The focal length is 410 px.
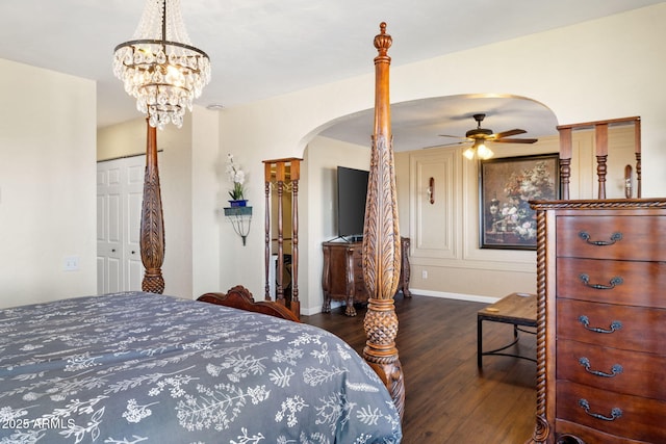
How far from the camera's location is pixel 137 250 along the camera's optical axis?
492 centimetres

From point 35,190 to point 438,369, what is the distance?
11.6 ft

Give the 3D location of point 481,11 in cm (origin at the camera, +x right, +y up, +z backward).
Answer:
(87, 124, -242)

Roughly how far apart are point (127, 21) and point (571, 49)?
2.78 metres

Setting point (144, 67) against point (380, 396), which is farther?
point (144, 67)

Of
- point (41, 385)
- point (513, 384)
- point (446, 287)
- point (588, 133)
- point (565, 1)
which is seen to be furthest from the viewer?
point (446, 287)

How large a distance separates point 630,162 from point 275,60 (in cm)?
447

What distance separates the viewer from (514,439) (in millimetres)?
2266

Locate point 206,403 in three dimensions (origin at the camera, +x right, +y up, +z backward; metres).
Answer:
(-0.32, -0.46, -1.05)

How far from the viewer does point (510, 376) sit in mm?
3195

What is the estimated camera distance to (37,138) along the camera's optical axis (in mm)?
3316

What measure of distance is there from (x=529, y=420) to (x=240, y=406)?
2.11 m

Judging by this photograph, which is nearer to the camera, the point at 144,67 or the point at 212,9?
the point at 144,67

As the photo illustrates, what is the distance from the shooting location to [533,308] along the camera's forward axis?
3.55m

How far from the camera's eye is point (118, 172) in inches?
207

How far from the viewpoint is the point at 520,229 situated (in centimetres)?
575

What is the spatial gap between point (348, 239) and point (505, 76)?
3.40 m

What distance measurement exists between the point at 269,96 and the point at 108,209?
9.18 ft

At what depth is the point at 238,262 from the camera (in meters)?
4.48

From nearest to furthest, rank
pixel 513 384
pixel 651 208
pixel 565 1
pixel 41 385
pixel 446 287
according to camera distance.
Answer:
pixel 41 385 → pixel 651 208 → pixel 565 1 → pixel 513 384 → pixel 446 287

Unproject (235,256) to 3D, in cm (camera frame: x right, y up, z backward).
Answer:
(-106, -38, -450)

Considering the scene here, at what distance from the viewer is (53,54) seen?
3.07m

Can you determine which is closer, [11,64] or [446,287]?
[11,64]
